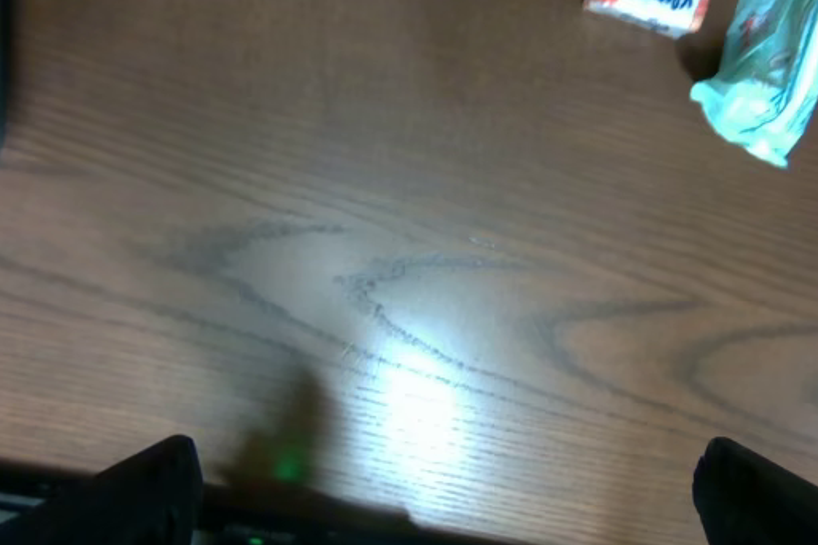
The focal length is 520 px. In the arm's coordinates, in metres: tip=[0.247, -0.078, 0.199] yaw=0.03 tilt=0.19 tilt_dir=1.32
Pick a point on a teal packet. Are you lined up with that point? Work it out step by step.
Teal packet: pixel (756, 99)
Going straight down, the gripper lands at: (426, 240)
Gap right in the picture ≈ 0.153 m
Gap up in the picture ≈ 0.076 m
Picture right, in the arm's axes = (cos(yaw), sin(yaw)) = (cos(0.03), sin(0.03)) = (1.000, 0.030)
Picture up, in the arm's axes = (-sin(yaw), cos(yaw)) = (-0.030, 1.000)
Move = gap right × picture right + gap up × picture up = 0.153 × (1.000, 0.030) + 0.076 × (-0.030, 1.000) = (0.151, 0.081) m
Target = tip + move = (0.247, -0.078) + (0.151, 0.081) = (0.398, 0.003) m
Length of the move = √(0.151² + 0.081²) = 0.171 m
Lined up (within 0.02 m)? 0.171 ≥ 0.02, so no
